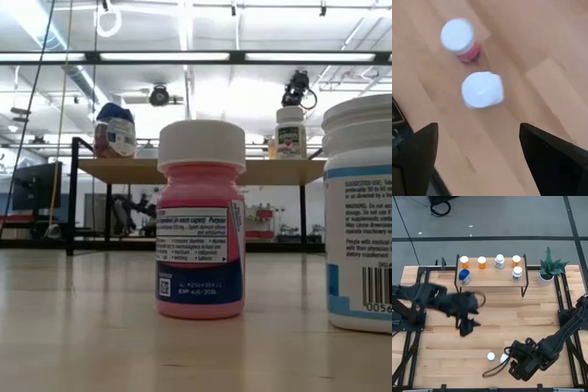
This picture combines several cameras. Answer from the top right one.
(1) Q: Based on the wrist camera image, which vertical direction must the end effector shift to point directly at the white cap located at column 460, row 37?
Options: up | down
Solution: up
(2) How far forward along the approach axis does the white cap located at column 460, row 37 sit relative to the gripper's fingertips?
Options: 0.18 meters | 0.12 meters
Solution: 0.12 meters
(3) Does the white cap located at column 460, row 37 lie on the left-hand or right-hand side of the gripper?
Options: left | right
Solution: left
